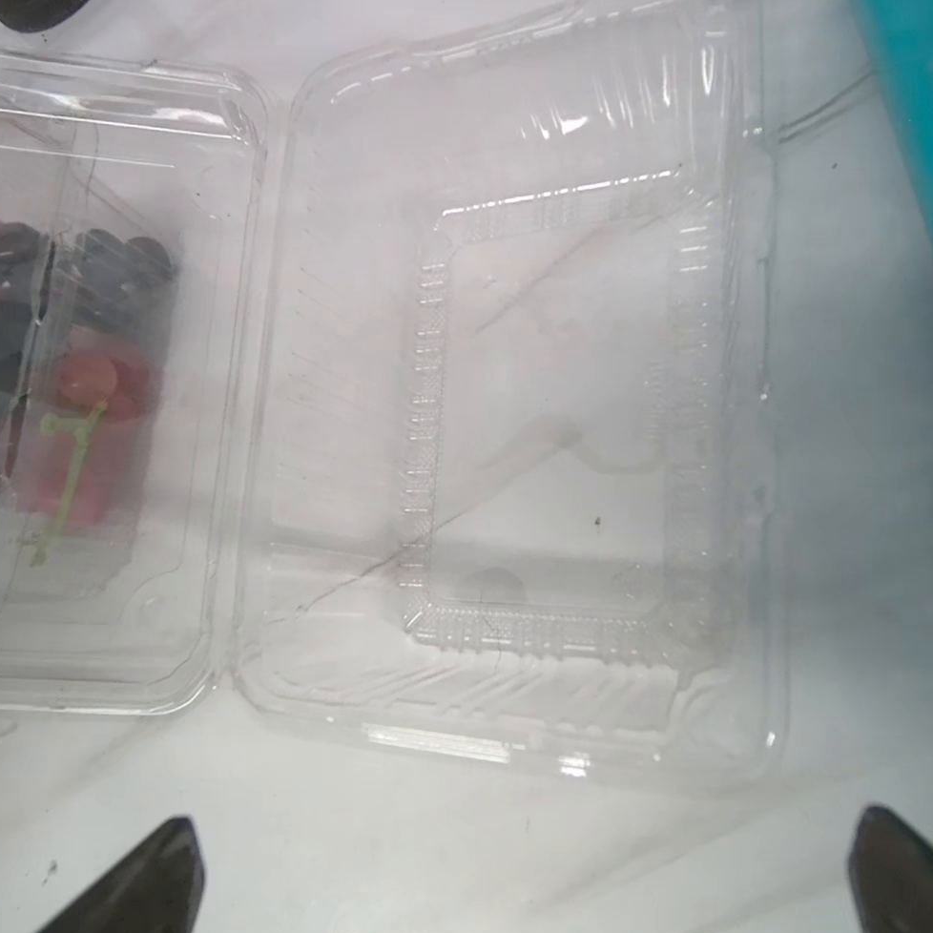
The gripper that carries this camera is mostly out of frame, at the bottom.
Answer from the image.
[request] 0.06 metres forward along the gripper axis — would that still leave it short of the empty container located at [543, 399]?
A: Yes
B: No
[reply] A
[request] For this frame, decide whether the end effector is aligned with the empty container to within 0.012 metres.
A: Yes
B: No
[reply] B
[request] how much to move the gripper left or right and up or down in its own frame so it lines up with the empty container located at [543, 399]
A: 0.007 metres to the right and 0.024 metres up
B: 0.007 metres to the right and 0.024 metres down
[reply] A
